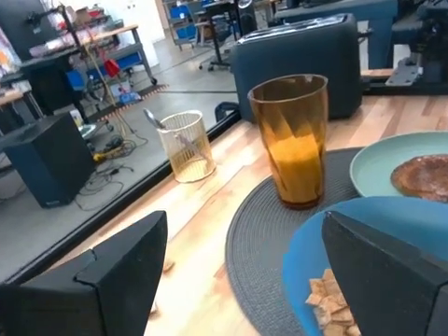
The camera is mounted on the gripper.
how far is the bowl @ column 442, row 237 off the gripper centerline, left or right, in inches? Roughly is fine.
Something like 7 in right.
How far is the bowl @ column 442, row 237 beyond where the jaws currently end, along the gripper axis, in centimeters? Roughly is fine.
14 cm along the approach axis.
